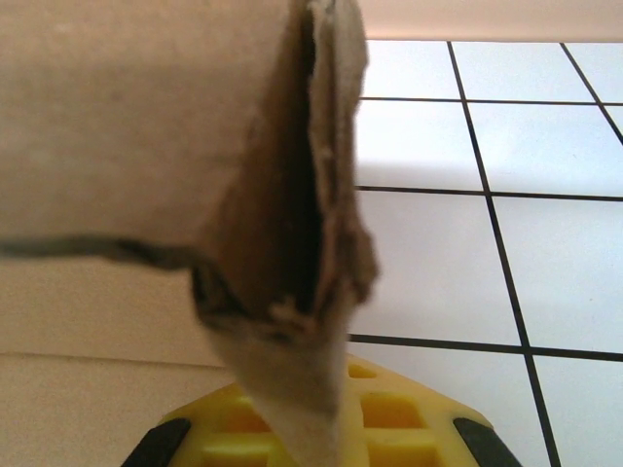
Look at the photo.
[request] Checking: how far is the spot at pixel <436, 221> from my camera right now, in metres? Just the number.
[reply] 0.224
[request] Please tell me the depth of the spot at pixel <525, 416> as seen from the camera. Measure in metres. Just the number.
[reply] 0.157
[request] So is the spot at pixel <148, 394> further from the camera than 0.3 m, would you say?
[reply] Nope.
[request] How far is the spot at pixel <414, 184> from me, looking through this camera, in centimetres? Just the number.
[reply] 24.3
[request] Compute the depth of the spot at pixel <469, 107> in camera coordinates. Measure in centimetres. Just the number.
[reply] 29.1
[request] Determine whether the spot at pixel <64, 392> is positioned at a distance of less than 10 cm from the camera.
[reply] Nope.
